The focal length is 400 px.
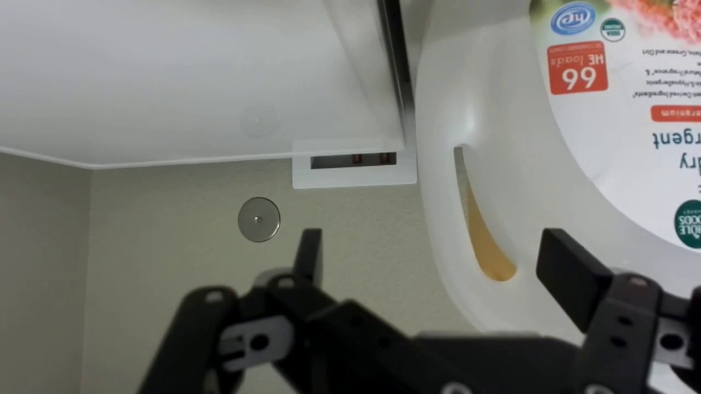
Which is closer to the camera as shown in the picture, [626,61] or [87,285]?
[626,61]

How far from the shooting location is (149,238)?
918 millimetres

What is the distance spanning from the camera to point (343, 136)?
24.98 inches

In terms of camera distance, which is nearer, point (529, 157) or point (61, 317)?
point (529, 157)

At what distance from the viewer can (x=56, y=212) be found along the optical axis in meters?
0.847

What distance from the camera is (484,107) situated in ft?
0.739

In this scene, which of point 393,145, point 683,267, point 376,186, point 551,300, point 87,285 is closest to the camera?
point 683,267

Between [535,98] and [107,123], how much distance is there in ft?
1.847

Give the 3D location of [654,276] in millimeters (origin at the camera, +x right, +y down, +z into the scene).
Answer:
(145, 38, 194)

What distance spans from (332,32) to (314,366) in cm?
27.5

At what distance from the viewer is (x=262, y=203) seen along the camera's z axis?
875mm

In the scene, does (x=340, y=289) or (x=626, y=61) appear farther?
(x=340, y=289)

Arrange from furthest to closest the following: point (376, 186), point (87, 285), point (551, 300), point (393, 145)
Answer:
1. point (87, 285)
2. point (376, 186)
3. point (393, 145)
4. point (551, 300)

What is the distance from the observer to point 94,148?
70.4cm

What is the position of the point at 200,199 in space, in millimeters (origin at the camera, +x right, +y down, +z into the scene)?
(-340, 2, 898)

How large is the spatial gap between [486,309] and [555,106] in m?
0.113

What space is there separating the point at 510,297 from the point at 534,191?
6.2 cm

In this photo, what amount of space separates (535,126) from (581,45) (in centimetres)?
4.5

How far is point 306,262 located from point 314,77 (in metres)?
0.308

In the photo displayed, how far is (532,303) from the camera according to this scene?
0.747 ft

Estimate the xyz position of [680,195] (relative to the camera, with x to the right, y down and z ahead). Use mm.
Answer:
(156, -2, 192)

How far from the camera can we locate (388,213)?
83.4 cm

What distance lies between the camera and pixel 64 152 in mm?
741
